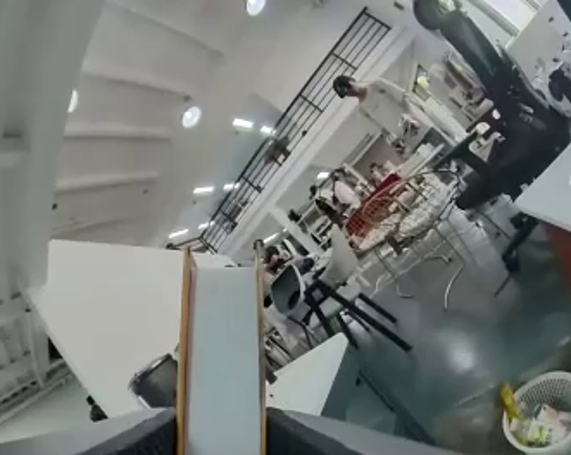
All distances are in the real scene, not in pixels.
If I drew a straight line from pixel (40, 226) to pixel (211, 83), how long would it be?

6.09 m

does pixel (282, 135) exceed 20 m in distance from the camera
Write 1 for yes and 0 for no.

0

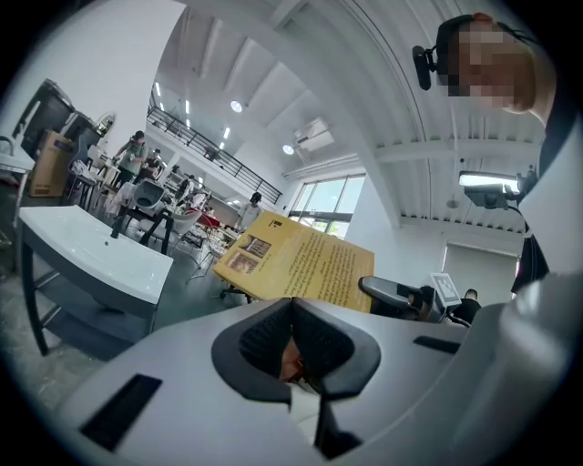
If I drew a straight line from pixel (346, 183) to pixel (219, 282), how long would it be?

5.71 m

does pixel (324, 175) exceed 4 m in distance from the camera
Write 1 for yes and 0 for no.

1

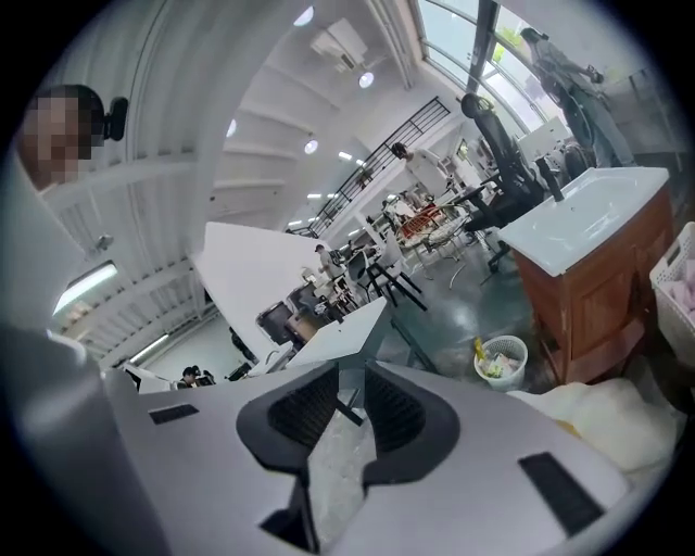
If I drew a straight line from pixel (308, 241) to pixel (305, 150), how long would it be?

3.53 m

does pixel (445, 361) exceed 0.44 m in distance from the camera
Write 1 for yes and 0 for no.

1

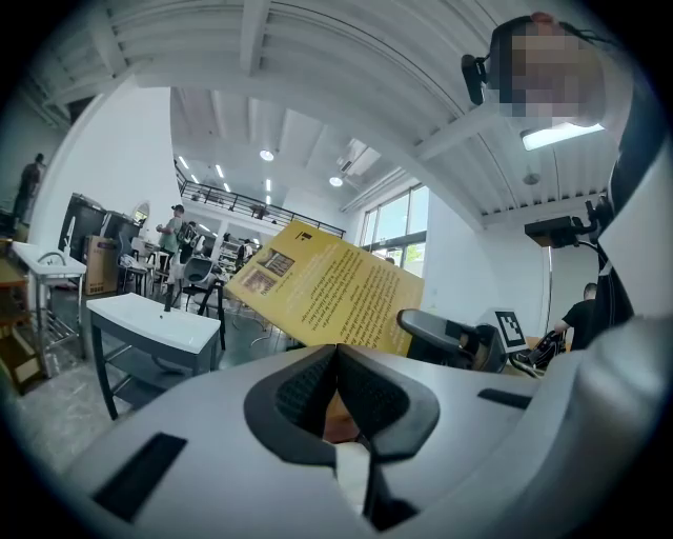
If I drew a straight line from pixel (352, 145) to pixel (312, 131), how long would it be?

1.41 m

does pixel (312, 131) exceed 1.9 m in distance from the camera
Write 1 for yes and 0 for no.

1

